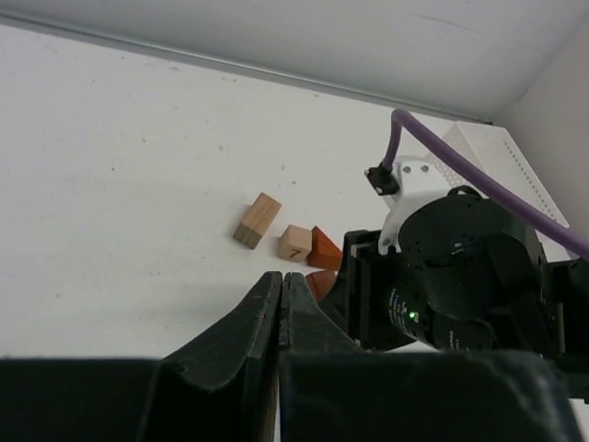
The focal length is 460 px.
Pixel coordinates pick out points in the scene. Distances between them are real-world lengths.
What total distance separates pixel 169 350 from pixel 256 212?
0.584 feet

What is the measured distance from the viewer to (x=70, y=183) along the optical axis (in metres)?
0.485

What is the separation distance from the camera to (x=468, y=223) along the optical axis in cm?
24.4

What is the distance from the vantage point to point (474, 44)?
86.4 cm

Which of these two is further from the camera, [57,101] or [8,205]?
[57,101]

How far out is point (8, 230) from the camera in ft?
1.412

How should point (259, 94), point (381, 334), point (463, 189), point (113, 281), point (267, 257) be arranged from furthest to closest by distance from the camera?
point (259, 94) → point (267, 257) → point (113, 281) → point (381, 334) → point (463, 189)

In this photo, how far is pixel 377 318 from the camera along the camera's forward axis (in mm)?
350

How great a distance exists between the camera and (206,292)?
47.8 cm

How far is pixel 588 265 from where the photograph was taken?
0.857ft

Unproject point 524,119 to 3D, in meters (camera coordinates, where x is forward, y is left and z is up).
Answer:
(0.995, -0.503, 0.221)

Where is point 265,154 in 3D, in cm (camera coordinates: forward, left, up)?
(62.8, 3.9, 8.9)

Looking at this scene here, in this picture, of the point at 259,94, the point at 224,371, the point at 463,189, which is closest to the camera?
the point at 224,371

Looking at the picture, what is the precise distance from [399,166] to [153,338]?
10.72 inches

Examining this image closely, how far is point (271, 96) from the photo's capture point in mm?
708

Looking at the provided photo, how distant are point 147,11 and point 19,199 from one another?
37.1 centimetres

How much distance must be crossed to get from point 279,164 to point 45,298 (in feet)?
1.092

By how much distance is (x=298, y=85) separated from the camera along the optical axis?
0.811m

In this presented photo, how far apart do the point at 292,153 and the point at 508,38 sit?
20.71 inches

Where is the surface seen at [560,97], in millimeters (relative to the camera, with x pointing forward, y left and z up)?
(922, -538, 250)

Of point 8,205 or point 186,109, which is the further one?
point 186,109

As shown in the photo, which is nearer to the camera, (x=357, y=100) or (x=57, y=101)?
(x=57, y=101)

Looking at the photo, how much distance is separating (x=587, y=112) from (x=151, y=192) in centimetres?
82.3
